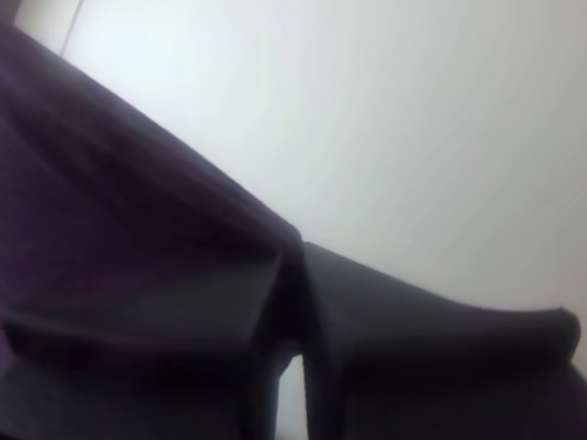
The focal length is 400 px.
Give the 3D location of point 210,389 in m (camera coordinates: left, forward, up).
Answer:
(0.009, 0.043, -0.020)

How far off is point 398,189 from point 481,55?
0.861ft

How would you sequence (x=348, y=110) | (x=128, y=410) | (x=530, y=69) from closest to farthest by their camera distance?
(x=128, y=410) → (x=530, y=69) → (x=348, y=110)

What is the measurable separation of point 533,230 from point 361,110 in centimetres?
35.4

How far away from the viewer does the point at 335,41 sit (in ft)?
2.168

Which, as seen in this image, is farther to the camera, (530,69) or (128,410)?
(530,69)

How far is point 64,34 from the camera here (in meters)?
1.024

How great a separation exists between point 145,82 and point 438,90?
2.156 ft

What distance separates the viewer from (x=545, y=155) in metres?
0.535

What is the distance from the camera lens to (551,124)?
525mm

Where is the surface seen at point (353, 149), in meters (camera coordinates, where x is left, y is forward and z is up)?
(-0.101, 0.668, 0.118)

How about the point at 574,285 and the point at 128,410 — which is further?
the point at 574,285

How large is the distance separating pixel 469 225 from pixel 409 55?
0.299m

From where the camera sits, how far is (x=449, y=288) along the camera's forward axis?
0.619 metres

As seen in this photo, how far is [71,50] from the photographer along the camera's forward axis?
100.4cm

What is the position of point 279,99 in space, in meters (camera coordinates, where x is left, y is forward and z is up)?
(0.026, 0.717, 0.221)

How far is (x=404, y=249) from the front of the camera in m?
0.646

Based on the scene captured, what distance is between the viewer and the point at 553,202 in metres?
0.537

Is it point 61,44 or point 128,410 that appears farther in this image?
point 61,44

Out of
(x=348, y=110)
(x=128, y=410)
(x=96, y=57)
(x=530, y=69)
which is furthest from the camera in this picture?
(x=96, y=57)

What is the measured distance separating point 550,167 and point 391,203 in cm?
27.1

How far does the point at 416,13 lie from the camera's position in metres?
0.593

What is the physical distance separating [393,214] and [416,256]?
79 millimetres
